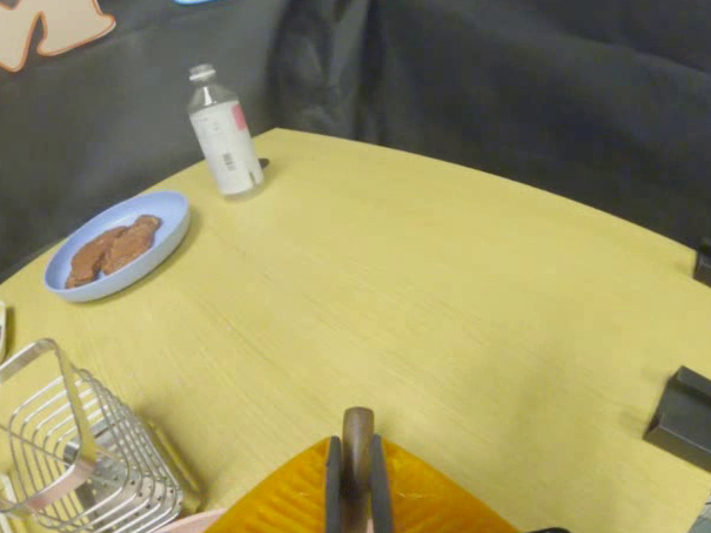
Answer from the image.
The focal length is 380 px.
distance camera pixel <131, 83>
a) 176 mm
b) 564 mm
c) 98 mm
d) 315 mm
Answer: b) 564 mm
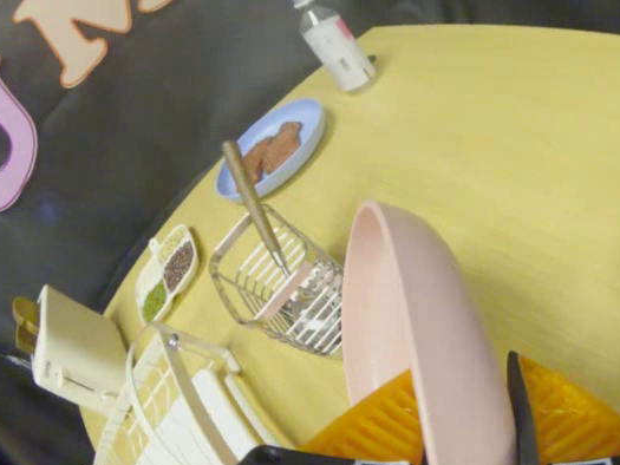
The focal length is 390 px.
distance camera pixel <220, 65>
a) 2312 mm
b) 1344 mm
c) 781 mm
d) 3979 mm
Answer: c) 781 mm
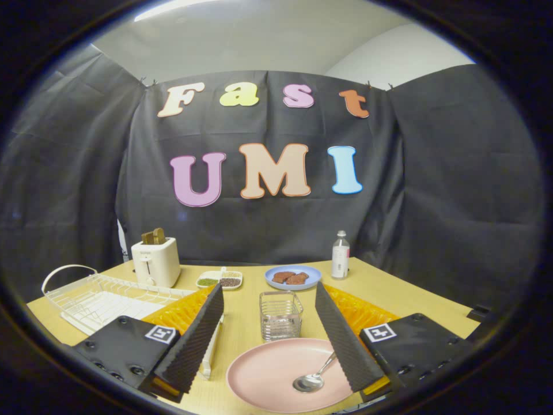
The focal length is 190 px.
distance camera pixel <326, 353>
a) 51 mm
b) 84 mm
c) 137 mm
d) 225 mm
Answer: d) 225 mm
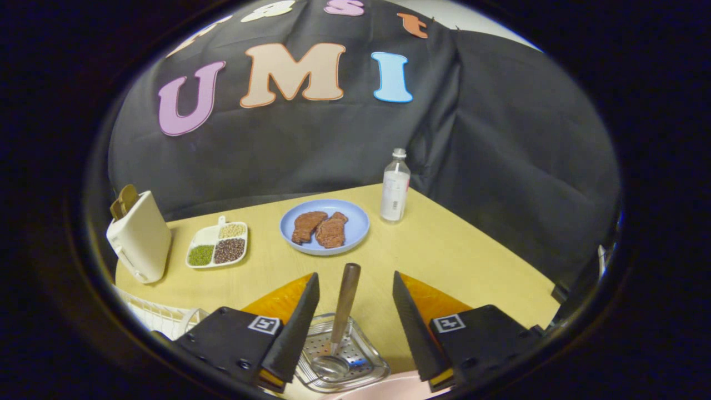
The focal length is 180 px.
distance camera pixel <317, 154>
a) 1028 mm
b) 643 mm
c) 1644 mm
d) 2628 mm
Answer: b) 643 mm
